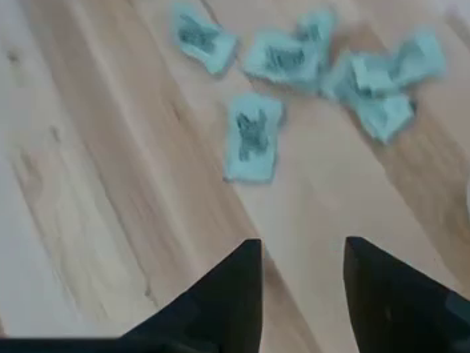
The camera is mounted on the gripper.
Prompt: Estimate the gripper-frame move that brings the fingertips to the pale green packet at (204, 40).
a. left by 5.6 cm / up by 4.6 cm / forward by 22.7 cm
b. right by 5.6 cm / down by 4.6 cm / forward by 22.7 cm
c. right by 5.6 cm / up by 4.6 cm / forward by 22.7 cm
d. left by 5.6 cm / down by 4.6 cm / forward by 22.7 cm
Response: a

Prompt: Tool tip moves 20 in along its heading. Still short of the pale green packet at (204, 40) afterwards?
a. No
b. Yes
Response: a

